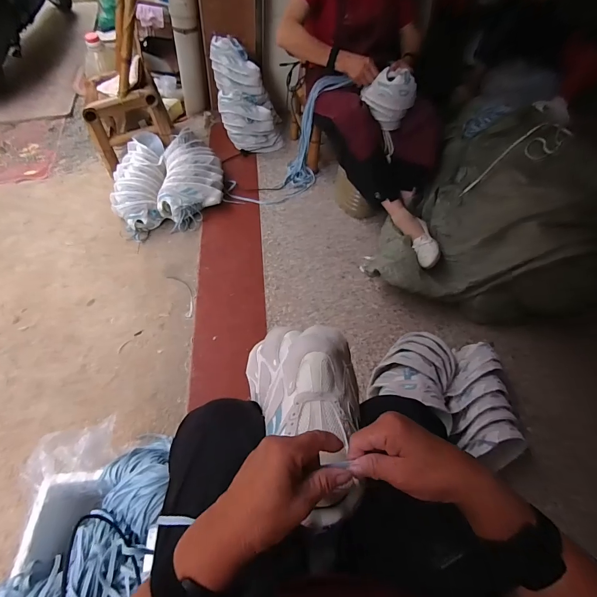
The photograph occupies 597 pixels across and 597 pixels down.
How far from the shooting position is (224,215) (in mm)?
1272

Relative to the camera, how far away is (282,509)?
27.7cm

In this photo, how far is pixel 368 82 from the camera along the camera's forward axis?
1.054 m

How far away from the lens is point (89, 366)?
3.238 feet

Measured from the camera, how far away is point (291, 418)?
1.465ft

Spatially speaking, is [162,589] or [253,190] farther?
[253,190]

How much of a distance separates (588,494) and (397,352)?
55.2cm

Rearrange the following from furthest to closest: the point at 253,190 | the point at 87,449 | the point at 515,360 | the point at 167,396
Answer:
the point at 253,190
the point at 515,360
the point at 167,396
the point at 87,449

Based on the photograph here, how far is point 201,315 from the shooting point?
1048 mm

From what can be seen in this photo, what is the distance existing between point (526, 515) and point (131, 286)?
1154 mm

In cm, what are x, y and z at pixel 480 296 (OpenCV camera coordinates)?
(55.7, -0.6, 104.6)

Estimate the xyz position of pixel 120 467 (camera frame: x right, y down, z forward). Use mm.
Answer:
(-345, 327, 661)

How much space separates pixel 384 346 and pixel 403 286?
0.187 meters

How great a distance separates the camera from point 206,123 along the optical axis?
158.4cm

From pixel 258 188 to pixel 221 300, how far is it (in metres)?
0.557

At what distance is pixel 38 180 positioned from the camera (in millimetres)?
1436

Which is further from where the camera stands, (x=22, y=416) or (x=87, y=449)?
(x=22, y=416)

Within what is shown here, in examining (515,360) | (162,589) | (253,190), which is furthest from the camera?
(253,190)

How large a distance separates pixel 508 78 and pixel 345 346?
1723mm

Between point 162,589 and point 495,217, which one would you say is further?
point 495,217

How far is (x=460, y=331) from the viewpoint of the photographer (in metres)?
1.077

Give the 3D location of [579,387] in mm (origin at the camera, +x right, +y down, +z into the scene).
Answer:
(851, 270, 1035)

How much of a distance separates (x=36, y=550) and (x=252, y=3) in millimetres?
1790
